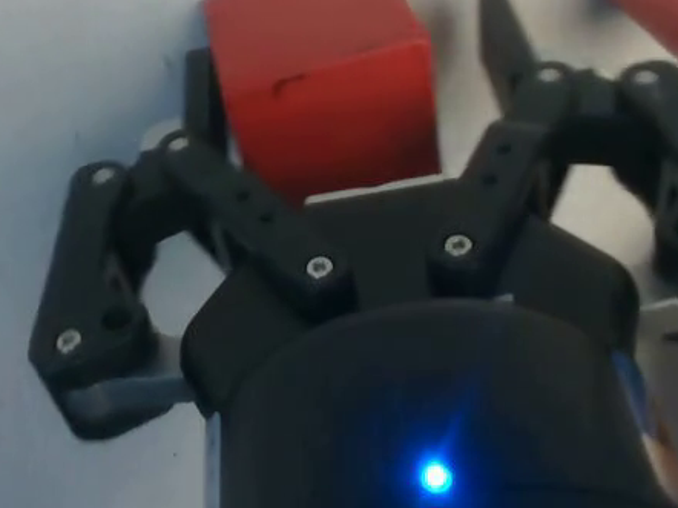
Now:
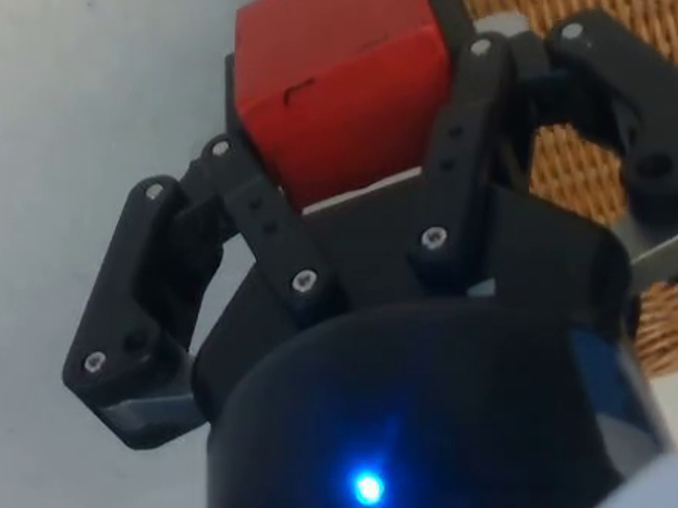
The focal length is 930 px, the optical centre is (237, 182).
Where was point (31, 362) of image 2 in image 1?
out of view
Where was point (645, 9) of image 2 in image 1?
out of view
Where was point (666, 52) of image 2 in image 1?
out of view
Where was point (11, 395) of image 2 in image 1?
out of view
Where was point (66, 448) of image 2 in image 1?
out of view
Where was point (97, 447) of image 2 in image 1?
out of view
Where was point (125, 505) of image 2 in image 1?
out of view
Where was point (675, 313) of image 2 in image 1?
out of view
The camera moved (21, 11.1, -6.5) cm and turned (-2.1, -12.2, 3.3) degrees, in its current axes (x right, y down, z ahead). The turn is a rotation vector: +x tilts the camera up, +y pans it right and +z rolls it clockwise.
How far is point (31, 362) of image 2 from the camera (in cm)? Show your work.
Same point in image 1: out of view, so can't triangulate
Estimated depth: about 52.2 cm
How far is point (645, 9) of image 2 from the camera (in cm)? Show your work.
Same point in image 1: out of view, so can't triangulate
Estimated depth: about 37.4 cm
